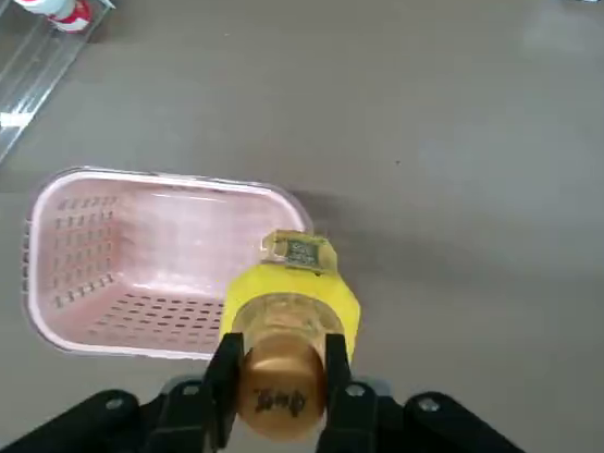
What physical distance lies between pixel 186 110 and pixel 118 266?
242mm

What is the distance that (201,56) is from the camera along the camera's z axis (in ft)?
1.926

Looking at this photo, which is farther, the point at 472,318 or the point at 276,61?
the point at 472,318

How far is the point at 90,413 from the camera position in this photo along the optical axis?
0.100 metres

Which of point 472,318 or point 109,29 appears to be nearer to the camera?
point 109,29

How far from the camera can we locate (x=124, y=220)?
60.1 cm

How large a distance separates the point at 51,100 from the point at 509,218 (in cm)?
68.7

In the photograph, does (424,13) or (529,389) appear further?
(529,389)

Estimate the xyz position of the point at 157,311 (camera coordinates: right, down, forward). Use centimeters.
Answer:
(-19.1, 11.3, 56.2)

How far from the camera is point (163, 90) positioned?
59.1cm

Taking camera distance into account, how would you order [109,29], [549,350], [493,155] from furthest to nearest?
[549,350] → [493,155] → [109,29]

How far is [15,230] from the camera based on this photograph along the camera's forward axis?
0.607 meters

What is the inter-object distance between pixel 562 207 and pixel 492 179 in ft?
0.397

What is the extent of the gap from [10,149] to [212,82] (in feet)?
0.982

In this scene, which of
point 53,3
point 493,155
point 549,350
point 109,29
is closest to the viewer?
point 53,3

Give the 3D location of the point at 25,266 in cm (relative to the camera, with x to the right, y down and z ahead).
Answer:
(-28.8, 4.1, 44.2)

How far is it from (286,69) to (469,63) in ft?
0.874

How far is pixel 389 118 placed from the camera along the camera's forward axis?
609mm

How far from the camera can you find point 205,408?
10.3 centimetres

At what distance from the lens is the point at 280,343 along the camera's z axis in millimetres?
140

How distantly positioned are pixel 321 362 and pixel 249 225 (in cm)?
48.0

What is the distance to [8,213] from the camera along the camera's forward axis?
1.979ft

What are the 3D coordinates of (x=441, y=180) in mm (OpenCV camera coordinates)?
(207, -69, 623)
